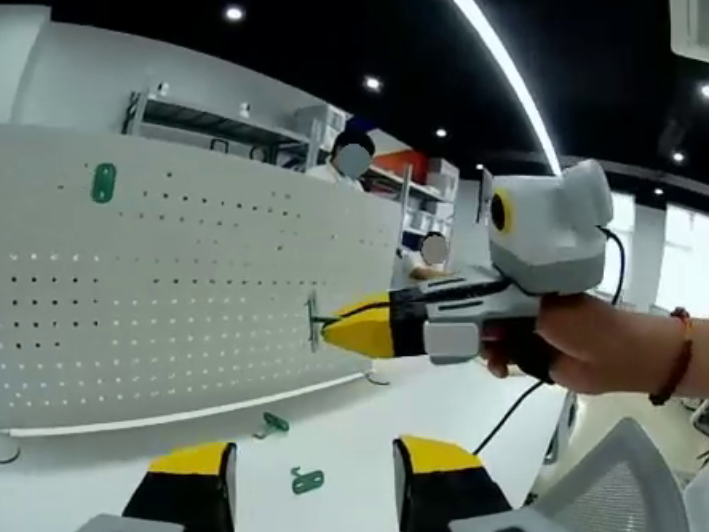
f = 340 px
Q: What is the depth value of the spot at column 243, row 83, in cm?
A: about 281.2 cm
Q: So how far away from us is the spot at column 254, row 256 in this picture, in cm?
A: about 45.5 cm
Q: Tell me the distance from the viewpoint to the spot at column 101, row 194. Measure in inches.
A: about 11.3 in
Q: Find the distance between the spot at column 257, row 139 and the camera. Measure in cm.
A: about 288.5 cm
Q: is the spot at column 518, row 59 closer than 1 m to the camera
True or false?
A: false
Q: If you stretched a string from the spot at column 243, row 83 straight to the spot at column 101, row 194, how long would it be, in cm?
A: about 313.7 cm
